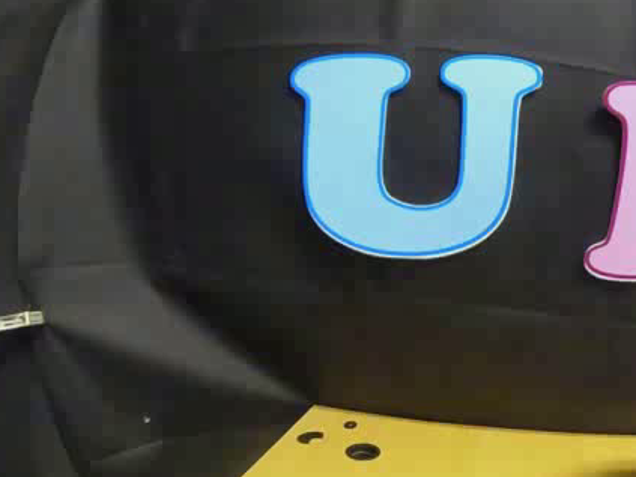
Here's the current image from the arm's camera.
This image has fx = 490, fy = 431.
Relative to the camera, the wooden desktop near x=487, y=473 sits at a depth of 575 millimeters.
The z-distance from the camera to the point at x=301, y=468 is 627 millimeters.
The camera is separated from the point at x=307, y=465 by 633 millimeters.
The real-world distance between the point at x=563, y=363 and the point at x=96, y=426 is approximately 768 millimeters.
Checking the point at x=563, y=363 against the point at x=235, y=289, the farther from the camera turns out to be the point at x=235, y=289.
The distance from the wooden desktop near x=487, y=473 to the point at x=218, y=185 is 623 millimeters.
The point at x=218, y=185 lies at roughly 730 millimeters from the camera.
